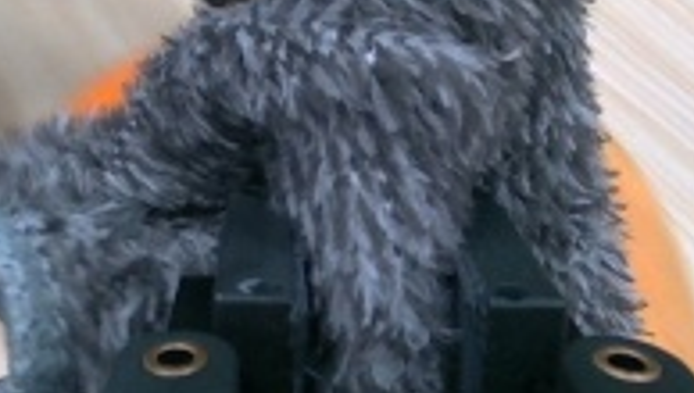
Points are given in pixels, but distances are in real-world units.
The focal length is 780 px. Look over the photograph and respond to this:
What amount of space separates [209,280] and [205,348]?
0.02 meters

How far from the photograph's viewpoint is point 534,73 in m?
0.09

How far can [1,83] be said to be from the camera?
257 millimetres

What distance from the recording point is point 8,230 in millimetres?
97

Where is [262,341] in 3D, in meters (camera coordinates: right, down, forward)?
(-0.008, 0.013, 0.072)

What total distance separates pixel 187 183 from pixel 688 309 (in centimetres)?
18.1

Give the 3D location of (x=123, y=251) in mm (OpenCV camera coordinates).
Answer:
(-28, 7, 94)

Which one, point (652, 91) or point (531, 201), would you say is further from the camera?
point (652, 91)

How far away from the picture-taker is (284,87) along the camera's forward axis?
83 millimetres

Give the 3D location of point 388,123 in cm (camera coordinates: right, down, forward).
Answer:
(0.4, -0.8, 8.1)

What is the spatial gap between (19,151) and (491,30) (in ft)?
0.22

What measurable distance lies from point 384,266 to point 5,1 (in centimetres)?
25.5

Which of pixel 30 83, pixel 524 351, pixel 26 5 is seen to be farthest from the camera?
pixel 26 5

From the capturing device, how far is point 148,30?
282 millimetres

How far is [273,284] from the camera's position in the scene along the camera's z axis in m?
0.07

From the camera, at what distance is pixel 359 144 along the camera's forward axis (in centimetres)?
8.2

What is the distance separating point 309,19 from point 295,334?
0.03 metres

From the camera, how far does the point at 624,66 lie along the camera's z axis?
0.985ft

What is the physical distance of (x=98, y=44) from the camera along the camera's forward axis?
10.79 inches

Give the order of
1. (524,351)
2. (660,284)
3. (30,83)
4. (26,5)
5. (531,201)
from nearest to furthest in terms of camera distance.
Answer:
(524,351)
(531,201)
(660,284)
(30,83)
(26,5)

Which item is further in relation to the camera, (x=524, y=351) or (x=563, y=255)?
(x=563, y=255)

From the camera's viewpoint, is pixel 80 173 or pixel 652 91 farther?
pixel 652 91
